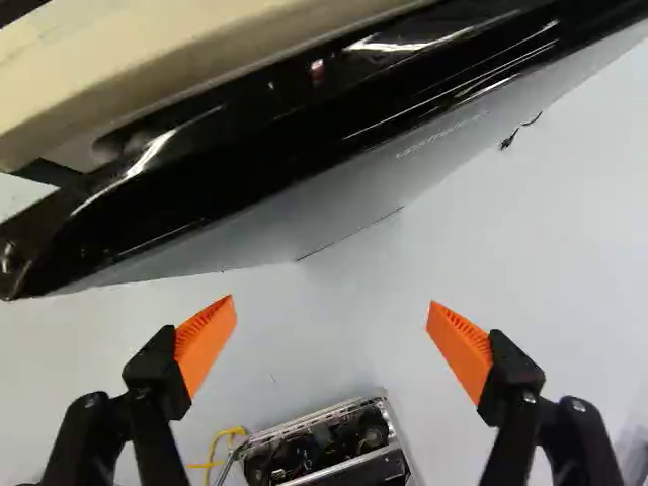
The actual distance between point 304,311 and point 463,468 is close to 0.842 m.
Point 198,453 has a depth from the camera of 0.879 m.
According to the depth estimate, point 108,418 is 0.099 m from the camera.
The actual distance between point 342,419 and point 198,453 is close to 0.558 m.
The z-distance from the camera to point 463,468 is 0.896 m.
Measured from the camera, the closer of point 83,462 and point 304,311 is point 83,462.
